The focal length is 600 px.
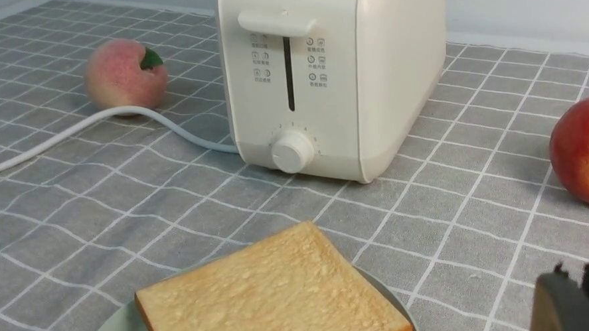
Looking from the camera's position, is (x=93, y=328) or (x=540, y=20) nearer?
(x=93, y=328)

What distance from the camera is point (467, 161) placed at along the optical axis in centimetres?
49.9

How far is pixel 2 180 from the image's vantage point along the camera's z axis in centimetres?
55.3

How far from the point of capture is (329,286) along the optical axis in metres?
0.335

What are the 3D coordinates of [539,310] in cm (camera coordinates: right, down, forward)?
(4.1, 2.4, 9.7)

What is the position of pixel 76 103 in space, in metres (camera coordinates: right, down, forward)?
(-0.238, -0.068, 0.685)

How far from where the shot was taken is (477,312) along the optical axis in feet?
1.159

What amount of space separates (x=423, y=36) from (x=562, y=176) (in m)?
0.163

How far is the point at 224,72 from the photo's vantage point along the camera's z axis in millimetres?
456

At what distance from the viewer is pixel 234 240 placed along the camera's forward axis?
43.7 centimetres

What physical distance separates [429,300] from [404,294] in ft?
0.052

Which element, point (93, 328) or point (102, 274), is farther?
point (102, 274)

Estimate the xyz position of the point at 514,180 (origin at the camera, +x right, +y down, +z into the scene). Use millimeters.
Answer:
(175, 12, 468)

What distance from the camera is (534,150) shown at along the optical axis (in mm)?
503

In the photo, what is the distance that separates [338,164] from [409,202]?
0.062 meters

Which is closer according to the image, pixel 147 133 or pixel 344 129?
pixel 344 129

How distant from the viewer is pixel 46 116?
664 mm

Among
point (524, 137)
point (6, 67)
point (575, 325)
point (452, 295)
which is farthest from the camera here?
point (6, 67)

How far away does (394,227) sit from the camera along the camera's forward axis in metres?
0.433

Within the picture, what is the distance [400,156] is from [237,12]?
0.187 meters

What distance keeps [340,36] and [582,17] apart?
430mm

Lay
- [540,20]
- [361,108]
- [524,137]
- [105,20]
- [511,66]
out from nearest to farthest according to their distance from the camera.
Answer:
[361,108] < [524,137] < [511,66] < [540,20] < [105,20]

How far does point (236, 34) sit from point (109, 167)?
7.53 inches
